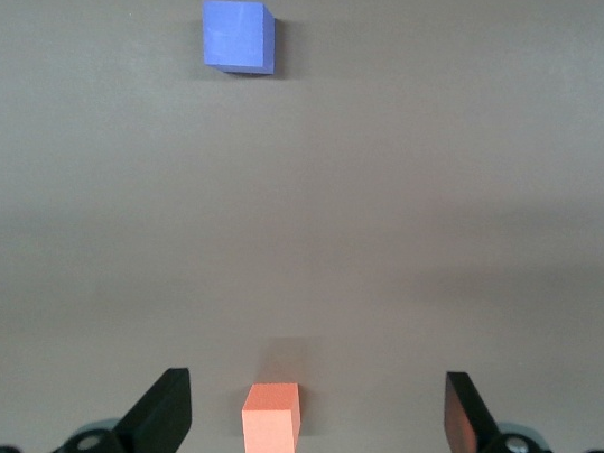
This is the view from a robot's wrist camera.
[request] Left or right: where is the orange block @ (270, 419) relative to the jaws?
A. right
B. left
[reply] B. left
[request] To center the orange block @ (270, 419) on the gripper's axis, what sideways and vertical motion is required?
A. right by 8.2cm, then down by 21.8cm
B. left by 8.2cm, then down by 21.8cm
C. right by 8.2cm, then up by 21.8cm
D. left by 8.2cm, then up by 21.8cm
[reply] B. left by 8.2cm, then down by 21.8cm
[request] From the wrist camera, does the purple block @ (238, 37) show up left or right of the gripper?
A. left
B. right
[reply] A. left
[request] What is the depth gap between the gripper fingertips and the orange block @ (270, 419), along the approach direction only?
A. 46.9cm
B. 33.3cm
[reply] B. 33.3cm
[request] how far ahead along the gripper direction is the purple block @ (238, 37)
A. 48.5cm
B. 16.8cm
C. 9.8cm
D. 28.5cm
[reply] D. 28.5cm
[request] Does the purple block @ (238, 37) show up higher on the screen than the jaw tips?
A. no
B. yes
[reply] B. yes
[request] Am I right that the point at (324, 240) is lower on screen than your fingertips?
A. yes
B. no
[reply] B. no
